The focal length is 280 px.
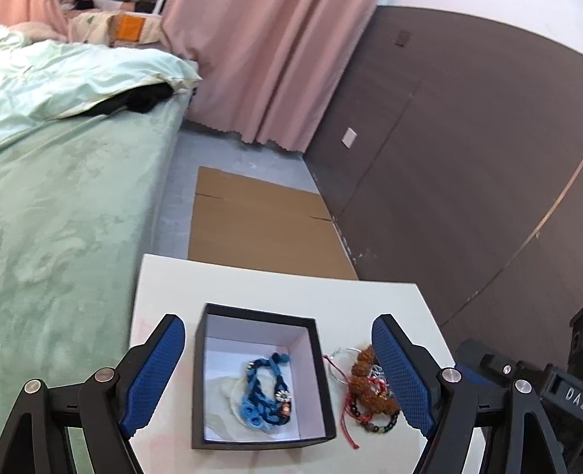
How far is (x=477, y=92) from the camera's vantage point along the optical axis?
69.3 cm

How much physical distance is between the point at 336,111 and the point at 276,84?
1.254ft

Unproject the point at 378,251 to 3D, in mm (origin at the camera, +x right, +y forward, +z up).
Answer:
(343, 1072, -56)

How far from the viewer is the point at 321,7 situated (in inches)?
43.27

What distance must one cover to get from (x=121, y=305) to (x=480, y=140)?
38.06 inches

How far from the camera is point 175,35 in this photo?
1008mm

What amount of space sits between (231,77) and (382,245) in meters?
1.148

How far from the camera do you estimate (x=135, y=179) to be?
0.392 meters

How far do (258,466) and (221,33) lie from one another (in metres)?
1.590

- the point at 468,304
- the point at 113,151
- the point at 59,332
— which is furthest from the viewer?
the point at 468,304

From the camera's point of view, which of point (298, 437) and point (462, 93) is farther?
point (462, 93)

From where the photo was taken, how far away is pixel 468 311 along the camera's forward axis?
2.183ft

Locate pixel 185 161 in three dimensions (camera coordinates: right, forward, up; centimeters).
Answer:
(-52.2, 128.4, 37.8)

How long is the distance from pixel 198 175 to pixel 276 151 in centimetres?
70.0

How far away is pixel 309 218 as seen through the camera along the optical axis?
1334 millimetres

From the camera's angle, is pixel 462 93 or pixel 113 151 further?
pixel 462 93

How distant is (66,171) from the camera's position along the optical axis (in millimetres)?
325

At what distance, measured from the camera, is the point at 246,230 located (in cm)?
109.6

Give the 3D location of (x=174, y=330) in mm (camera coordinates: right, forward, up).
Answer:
(-45, 98, -36)

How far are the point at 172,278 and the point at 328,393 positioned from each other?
20.0cm

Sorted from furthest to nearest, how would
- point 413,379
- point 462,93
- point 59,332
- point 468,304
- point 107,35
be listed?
point 107,35
point 462,93
point 468,304
point 59,332
point 413,379

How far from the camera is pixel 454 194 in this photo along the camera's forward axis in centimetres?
78.2

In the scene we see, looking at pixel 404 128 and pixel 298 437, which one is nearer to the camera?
pixel 298 437
